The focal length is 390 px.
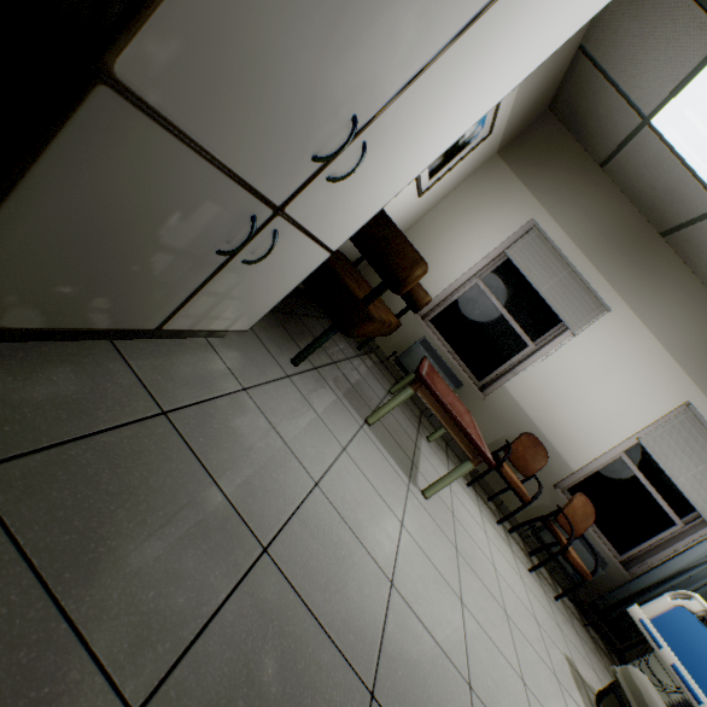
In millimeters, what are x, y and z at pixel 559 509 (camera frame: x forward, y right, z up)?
(4090, 2199, -1678)

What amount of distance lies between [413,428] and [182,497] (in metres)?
3.08

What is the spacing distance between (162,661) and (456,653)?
1.38 meters

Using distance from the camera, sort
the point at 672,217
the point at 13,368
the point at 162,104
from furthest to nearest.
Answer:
the point at 672,217, the point at 13,368, the point at 162,104

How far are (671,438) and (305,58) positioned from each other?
539cm

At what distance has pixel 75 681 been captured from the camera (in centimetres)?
58

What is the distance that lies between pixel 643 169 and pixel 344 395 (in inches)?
148

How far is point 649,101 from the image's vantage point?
3294mm

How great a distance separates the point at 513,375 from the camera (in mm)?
4694

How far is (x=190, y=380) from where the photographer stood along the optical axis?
1.36 m

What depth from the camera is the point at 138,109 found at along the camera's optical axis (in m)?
0.59

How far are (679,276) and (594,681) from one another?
4065 mm

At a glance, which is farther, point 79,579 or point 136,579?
point 136,579

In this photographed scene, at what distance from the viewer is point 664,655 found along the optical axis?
7.53 feet

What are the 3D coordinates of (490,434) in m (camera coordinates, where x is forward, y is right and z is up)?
(4.80, 1.71, -1.03)

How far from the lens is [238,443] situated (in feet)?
4.40

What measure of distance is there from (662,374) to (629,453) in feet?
3.33

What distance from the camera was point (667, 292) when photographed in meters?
4.34

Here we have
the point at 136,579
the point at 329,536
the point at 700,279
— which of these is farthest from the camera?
the point at 700,279

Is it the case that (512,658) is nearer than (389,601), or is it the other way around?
(389,601)

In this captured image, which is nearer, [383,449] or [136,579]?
[136,579]

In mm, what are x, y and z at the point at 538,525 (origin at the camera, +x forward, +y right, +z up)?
(4740, 2298, -2143)

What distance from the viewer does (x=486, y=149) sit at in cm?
426
